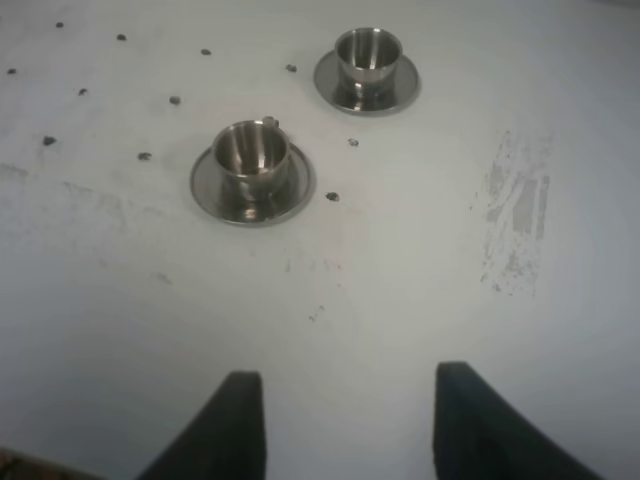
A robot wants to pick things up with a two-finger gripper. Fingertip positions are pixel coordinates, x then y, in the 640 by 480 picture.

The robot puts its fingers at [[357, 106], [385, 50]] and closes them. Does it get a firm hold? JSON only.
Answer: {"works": true}

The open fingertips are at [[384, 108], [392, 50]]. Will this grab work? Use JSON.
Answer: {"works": true}

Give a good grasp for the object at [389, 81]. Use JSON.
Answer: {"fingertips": [[322, 72], [409, 77]]}

